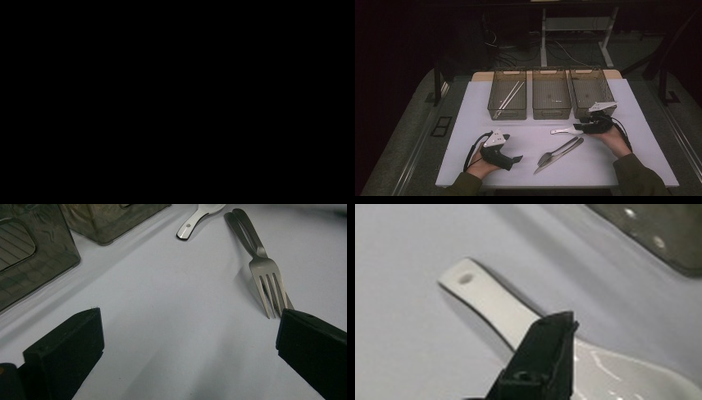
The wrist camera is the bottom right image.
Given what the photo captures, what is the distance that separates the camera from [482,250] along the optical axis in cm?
19.1

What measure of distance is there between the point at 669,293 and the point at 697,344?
0.02 metres

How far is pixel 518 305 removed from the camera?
16.8 cm

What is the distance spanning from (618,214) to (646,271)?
2.6cm

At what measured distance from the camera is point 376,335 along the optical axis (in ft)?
0.60

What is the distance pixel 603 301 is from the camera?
15.7 cm

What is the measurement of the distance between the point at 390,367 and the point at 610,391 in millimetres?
94

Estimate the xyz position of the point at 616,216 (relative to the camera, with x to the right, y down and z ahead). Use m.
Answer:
(0.036, -0.035, 0.165)

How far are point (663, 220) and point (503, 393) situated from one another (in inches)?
3.78

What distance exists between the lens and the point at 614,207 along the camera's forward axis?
0.16 m

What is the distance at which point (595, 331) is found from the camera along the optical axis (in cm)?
15.1

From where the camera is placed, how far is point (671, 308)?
146 mm

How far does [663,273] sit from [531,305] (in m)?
0.05

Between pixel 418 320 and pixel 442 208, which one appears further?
pixel 442 208

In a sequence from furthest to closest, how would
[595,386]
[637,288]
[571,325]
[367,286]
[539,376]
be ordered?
[367,286], [637,288], [595,386], [571,325], [539,376]

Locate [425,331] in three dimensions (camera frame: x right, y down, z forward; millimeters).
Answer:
(-40, 12, 176)

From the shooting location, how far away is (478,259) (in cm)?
18.8

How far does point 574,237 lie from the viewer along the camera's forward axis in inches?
7.03

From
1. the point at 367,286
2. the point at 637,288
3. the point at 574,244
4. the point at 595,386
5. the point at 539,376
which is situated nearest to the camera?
the point at 539,376

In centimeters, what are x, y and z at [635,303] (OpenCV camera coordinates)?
(4.0, 0.0, 15.2)

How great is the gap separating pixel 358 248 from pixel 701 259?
0.527 ft

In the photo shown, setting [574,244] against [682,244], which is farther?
[574,244]

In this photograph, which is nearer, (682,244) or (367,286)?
(682,244)
